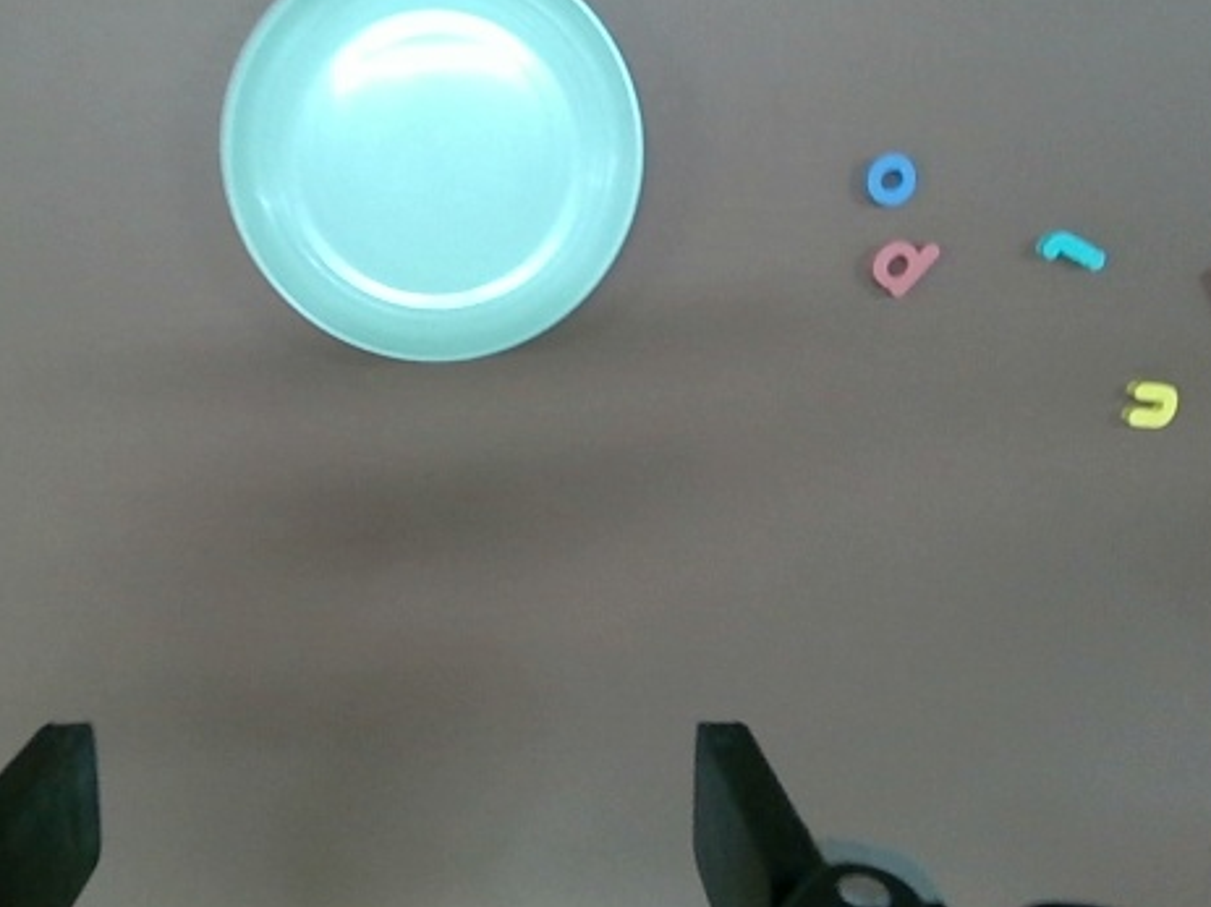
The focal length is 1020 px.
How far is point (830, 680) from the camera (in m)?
0.570
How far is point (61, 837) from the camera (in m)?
0.137
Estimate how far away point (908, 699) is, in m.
0.574
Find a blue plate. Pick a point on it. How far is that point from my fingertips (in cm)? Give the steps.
Where the fingertips would meet: pixel (399, 744), depth ≈ 16.4 cm
Blue plate: pixel (435, 116), depth ≈ 49.4 cm
Ahead = object depth − fingertip depth = 49.4 − 16.4 = 33.0 cm
Right of the fingertips ≈ -0.3 cm
Down from the fingertips ≈ -18.2 cm
Straight-line distance = √(ahead² + right² + down²) = √(33.0² + (-0.3)² + (-18.2)²) = 37.7 cm
